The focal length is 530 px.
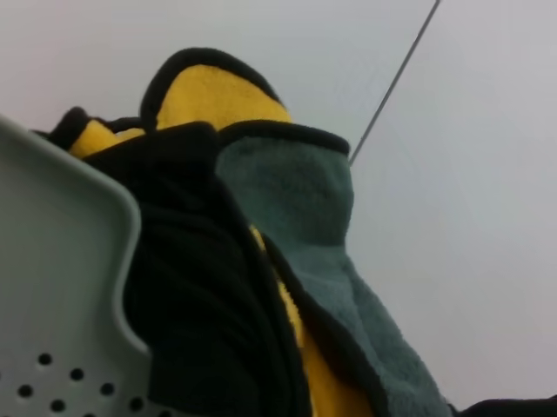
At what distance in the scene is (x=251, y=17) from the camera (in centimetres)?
51.1

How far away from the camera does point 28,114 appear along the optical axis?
45.0cm

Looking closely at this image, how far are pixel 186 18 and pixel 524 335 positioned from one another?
48.0cm

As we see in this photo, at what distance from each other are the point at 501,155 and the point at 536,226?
0.282 ft

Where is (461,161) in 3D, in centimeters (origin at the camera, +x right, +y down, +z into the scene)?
(19.7, -5.2, 55.7)

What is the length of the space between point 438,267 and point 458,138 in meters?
0.136

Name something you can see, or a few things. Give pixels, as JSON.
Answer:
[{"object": "box wall", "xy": [62, 287]}]

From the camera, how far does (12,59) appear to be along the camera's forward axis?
44.4cm

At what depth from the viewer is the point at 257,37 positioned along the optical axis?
0.513 metres

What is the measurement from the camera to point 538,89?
0.567 meters

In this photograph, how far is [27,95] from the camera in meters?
0.449

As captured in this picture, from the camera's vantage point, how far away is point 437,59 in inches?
21.49

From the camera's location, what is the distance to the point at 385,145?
1.782 feet

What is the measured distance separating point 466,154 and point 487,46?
0.113 meters

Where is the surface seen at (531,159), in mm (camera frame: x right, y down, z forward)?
(275, -55, 571)
